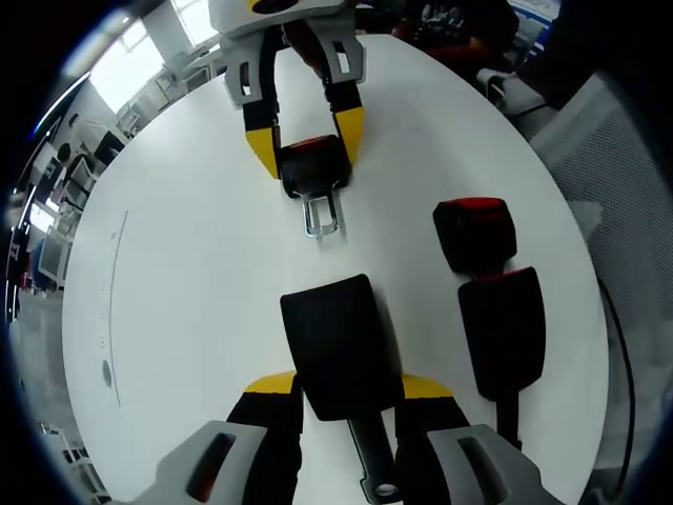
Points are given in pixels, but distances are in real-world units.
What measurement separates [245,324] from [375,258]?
0.334ft

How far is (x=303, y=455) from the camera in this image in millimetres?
112

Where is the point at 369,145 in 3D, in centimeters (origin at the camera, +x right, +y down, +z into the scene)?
(2.0, -10.8, 17.5)

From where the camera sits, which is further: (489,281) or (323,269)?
(323,269)

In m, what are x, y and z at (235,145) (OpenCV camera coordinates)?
(-0.126, -0.138, 0.202)

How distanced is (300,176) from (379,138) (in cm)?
8.7

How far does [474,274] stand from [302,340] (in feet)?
0.35

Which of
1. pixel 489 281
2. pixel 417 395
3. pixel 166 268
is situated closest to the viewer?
pixel 417 395

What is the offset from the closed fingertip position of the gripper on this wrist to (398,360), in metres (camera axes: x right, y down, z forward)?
(0.028, -0.002, 0.011)

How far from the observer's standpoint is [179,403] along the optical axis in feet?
0.42

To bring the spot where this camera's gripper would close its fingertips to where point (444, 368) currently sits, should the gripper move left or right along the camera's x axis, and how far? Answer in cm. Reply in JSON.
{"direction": "right", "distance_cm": 5.8}

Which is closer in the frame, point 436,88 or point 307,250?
point 307,250

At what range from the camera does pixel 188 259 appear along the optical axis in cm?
16.5

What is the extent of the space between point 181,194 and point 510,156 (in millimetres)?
357

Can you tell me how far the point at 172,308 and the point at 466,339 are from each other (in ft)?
0.77

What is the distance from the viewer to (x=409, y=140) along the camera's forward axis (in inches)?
6.82

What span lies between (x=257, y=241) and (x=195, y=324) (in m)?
0.09

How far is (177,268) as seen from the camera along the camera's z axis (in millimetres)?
165

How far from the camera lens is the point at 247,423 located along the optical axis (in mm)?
59

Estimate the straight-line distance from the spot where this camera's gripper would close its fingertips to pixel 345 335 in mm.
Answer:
30

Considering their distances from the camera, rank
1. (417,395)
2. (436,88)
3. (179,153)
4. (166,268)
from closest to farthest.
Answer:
1. (417,395)
2. (166,268)
3. (436,88)
4. (179,153)

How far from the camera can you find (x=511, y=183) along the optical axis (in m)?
0.15

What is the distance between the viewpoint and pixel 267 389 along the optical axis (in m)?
0.08

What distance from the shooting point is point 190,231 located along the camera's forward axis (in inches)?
6.85

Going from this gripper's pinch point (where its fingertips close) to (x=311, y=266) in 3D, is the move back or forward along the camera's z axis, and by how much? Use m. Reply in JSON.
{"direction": "forward", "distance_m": 0.034}

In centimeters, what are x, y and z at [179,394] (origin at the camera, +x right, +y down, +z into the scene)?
(-14.7, 11.0, 13.1)
